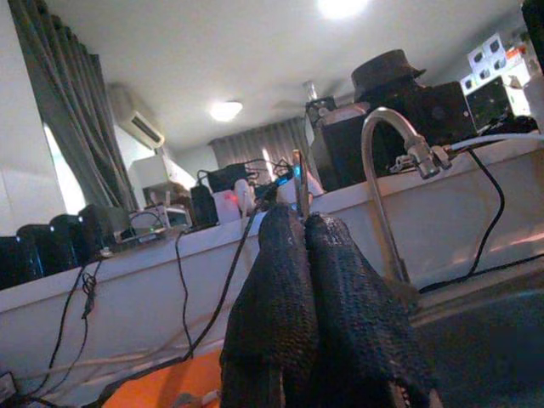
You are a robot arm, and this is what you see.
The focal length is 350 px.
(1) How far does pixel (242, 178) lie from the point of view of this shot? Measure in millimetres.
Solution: 631mm
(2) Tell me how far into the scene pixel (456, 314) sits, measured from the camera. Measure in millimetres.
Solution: 528mm
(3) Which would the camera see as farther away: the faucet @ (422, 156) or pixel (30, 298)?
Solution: pixel (30, 298)
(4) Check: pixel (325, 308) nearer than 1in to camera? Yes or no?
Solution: no
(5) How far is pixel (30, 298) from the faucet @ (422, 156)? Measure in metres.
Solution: 0.635m
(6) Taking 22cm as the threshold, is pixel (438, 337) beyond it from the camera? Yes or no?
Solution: yes
